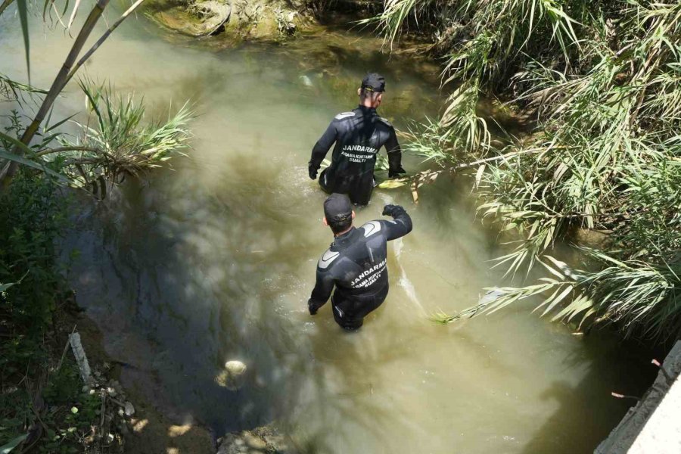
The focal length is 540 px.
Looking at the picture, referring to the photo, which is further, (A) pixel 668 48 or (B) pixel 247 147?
(B) pixel 247 147

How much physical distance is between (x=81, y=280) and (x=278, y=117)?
2.61m

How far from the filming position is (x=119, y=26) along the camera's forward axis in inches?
253

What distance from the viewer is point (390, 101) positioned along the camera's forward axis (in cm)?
611

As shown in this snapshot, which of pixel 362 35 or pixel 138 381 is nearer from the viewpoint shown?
pixel 138 381

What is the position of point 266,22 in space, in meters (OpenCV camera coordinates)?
(-0.91, -2.53, 6.69)

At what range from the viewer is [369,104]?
407 cm

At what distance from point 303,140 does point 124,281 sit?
225 cm

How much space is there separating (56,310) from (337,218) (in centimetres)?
189

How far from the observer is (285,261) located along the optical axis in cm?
445

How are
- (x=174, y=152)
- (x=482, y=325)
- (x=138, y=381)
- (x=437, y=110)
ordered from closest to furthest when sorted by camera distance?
(x=138, y=381) → (x=482, y=325) → (x=174, y=152) → (x=437, y=110)

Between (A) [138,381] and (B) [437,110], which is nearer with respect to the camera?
(A) [138,381]

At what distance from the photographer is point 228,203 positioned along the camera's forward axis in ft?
15.8

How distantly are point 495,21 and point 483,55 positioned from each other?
0.30 meters

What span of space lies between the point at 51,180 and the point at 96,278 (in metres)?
1.52

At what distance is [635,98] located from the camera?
13.1 ft

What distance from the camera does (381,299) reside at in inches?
149

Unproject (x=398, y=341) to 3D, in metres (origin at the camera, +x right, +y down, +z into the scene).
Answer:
(0.43, 0.86, 4.04)

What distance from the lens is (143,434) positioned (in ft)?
10.4

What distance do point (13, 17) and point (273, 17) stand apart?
117 inches

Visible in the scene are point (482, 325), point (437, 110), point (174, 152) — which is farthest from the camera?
point (437, 110)

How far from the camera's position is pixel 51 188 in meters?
3.14

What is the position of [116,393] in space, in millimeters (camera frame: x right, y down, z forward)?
(-1344, 995, 3242)
